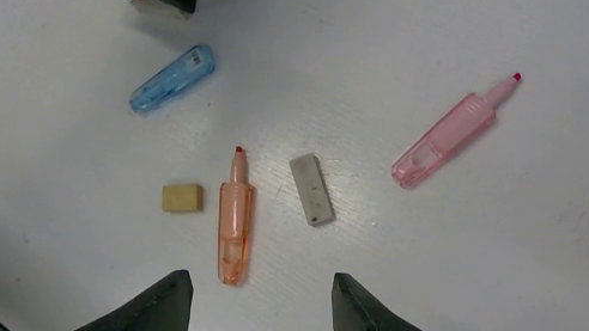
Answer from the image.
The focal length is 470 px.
[request] Checking: how far is the pink marker located at (x=453, y=134) from my camera right now, in metres? Return JSON.
[reply] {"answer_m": 0.339}
[request] How far does the TCP still need to travel forward to reach the level of the tan block located at (x=183, y=197), in metres? Return JSON.
[reply] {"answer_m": 0.188}
[request] Is the tan block located at (x=183, y=197) leftward or rightward of the gripper? Return JSON.
[reply] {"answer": "left"}
[request] On which side, left or right, of the fingers is the orange marker located at (x=234, y=226)? Return JSON.
[reply] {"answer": "left"}
[request] How much more must the gripper move forward for its fingers to be level with the blue marker located at (x=172, y=78), in metres? Return JSON.
[reply] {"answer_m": 0.274}
[request] gap between jaw tips and the grey block located at (x=311, y=189), in metres? Return JSON.
[reply] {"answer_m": 0.225}
